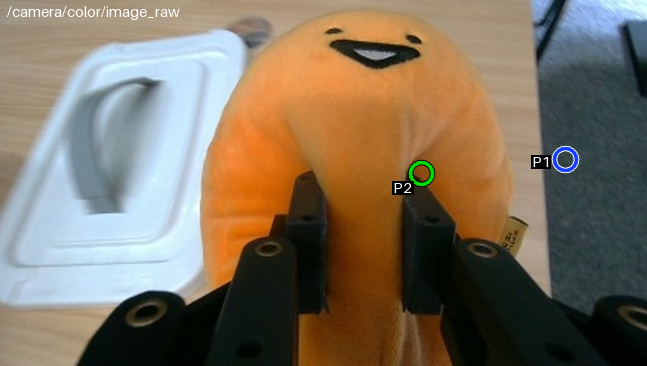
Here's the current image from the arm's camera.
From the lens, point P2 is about 11.0 cm away.
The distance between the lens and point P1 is 86.4 cm.
